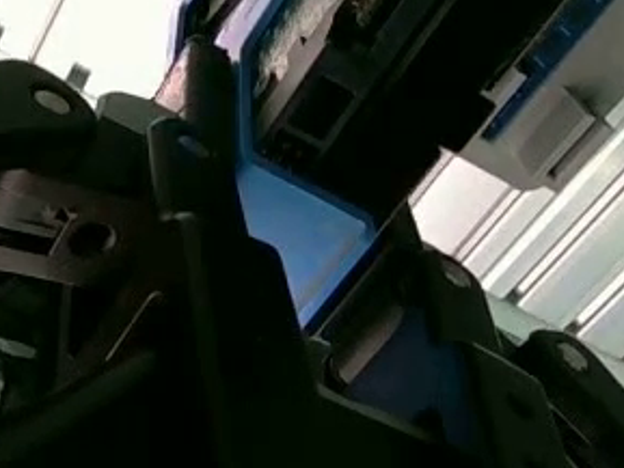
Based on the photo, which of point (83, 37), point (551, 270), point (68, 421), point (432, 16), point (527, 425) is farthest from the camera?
point (551, 270)

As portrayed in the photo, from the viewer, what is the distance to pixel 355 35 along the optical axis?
12.2cm

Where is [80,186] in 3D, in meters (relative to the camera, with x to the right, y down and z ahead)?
(-0.028, -0.006, 0.101)

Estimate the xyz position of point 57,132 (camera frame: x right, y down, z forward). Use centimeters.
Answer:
(-3.1, -1.2, 10.0)

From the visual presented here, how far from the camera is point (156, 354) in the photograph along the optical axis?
8.4 cm

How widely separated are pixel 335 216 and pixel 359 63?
2.3 cm

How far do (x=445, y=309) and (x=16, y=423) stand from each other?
2.57 inches

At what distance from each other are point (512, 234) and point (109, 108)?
32.5 centimetres

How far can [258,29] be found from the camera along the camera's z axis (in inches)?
6.04

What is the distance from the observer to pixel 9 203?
10.0 centimetres

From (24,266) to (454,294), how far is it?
0.195 ft

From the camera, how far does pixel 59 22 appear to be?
1.117ft

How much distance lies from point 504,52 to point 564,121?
0.252m

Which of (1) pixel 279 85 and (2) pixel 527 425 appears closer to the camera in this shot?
(2) pixel 527 425

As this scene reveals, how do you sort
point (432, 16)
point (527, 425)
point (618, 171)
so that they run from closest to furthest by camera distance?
point (527, 425)
point (432, 16)
point (618, 171)

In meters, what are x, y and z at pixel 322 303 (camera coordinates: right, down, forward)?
(0.001, 0.011, 0.138)

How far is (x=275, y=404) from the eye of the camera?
0.077 metres

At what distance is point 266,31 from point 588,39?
0.785 ft

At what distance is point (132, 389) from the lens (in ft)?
0.258

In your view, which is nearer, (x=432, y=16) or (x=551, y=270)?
(x=432, y=16)

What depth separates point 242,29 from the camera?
163 mm

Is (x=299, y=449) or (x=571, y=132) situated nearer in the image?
(x=299, y=449)

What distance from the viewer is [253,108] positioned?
137mm
